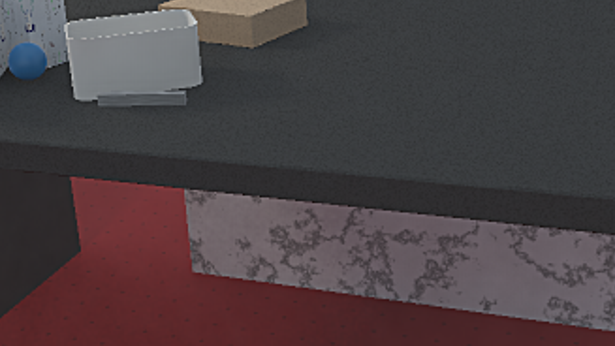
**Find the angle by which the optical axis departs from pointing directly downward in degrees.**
67°

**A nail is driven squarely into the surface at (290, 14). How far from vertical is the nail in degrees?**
89°

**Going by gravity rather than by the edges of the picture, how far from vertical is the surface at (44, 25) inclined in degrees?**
0°

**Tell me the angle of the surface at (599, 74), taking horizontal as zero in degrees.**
0°

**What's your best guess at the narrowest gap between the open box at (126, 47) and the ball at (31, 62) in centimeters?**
3.3cm

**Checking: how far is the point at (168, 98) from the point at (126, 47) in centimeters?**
7.0cm

